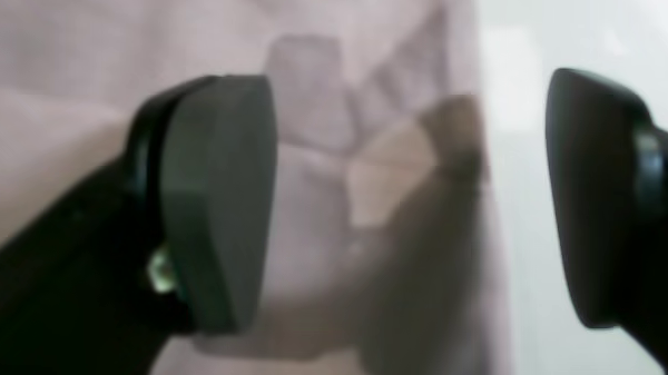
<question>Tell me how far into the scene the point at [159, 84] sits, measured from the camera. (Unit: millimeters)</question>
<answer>140 millimeters.</answer>
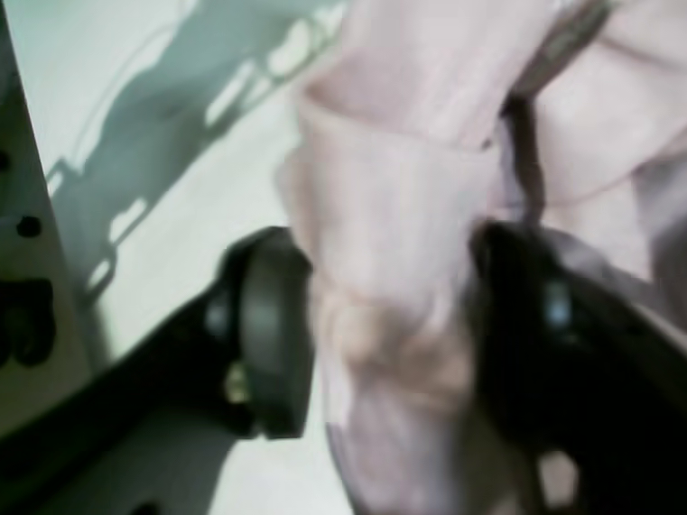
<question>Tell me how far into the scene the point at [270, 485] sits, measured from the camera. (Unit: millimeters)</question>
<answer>177 millimeters.</answer>
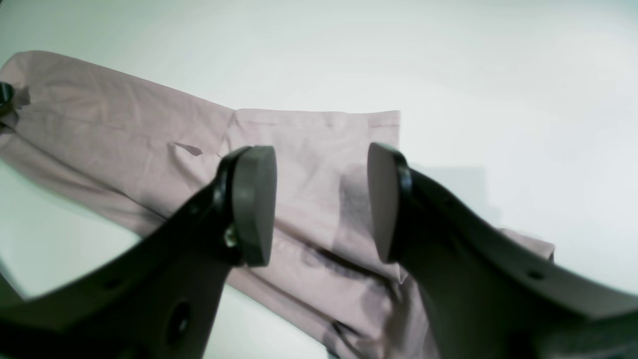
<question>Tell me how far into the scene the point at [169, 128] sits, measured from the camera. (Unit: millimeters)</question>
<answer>278 millimeters.</answer>
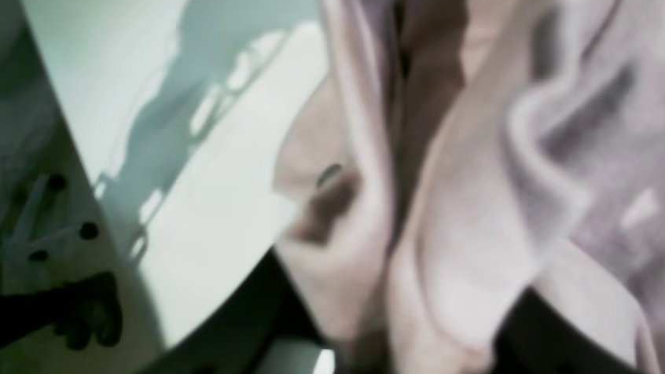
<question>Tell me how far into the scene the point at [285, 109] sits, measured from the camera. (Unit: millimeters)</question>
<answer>240 millimeters.</answer>
